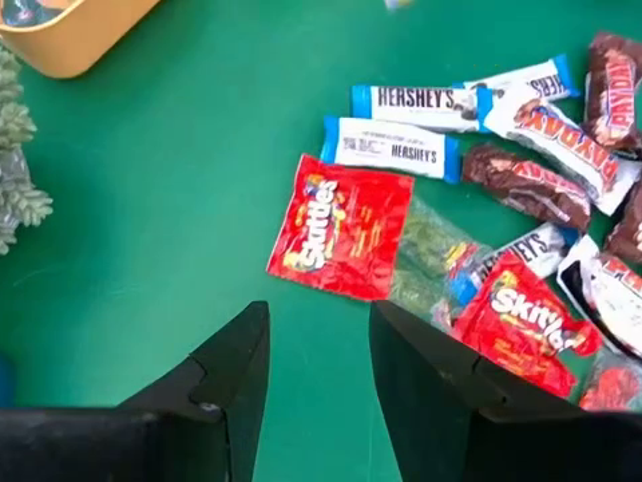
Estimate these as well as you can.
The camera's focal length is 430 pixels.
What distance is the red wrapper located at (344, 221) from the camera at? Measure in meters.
0.266 meters
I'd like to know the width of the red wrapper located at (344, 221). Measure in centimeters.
7.1 centimeters
